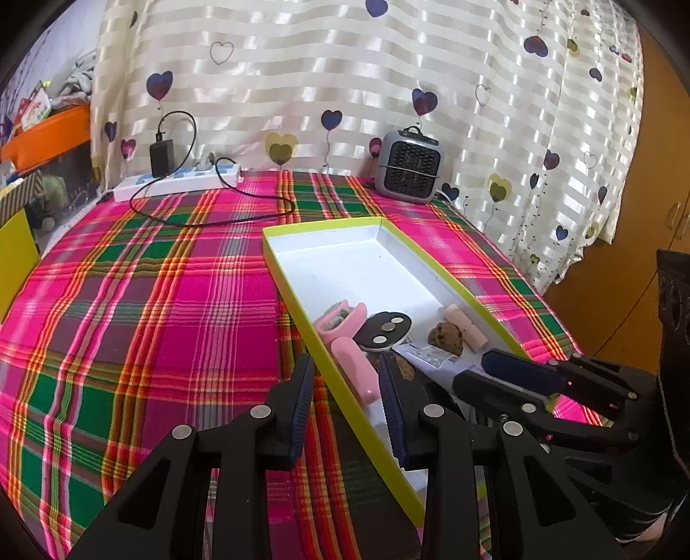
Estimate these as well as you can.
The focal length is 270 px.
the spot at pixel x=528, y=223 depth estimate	68.9 cm.
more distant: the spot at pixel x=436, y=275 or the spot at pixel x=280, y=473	The spot at pixel x=436, y=275.
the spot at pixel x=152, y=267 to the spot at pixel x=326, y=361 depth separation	7.0 cm.
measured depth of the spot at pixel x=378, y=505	11.9 cm.
